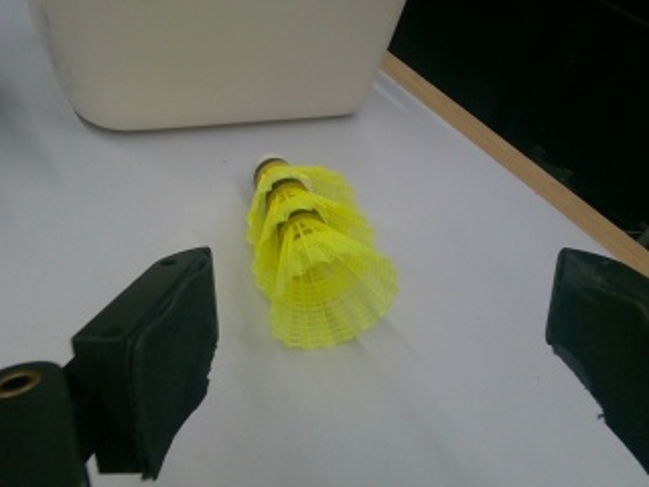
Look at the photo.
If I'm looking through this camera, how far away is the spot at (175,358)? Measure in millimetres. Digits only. 77
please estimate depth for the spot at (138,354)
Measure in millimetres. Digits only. 65
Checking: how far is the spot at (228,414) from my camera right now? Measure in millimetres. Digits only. 192
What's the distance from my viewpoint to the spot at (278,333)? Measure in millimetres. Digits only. 219
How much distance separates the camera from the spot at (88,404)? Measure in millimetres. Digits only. 65
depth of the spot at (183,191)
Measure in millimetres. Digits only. 281
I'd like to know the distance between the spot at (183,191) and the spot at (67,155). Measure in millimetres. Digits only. 72
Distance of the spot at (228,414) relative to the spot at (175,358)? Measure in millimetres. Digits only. 128
